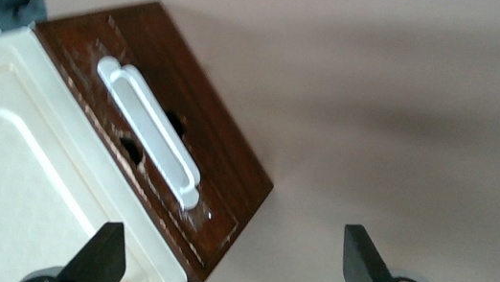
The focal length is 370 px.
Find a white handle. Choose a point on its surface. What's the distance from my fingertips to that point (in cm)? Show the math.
Where the fingertips would meet: pixel (231, 209), depth ≈ 16.3 cm
White handle: pixel (127, 87), depth ≈ 44.3 cm
Forward = object depth - fingertip depth = 44.3 - 16.3 = 28.0 cm
Right of the fingertips ≈ -14.5 cm
Down from the fingertips ≈ -5.6 cm
Straight-line distance = sqrt(forward^2 + right^2 + down^2) = sqrt(28.0^2 + (-14.5)^2 + (-5.6)^2) = 32.0 cm
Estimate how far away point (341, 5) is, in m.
0.47
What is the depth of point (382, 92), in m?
0.48
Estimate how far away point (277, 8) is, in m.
0.50
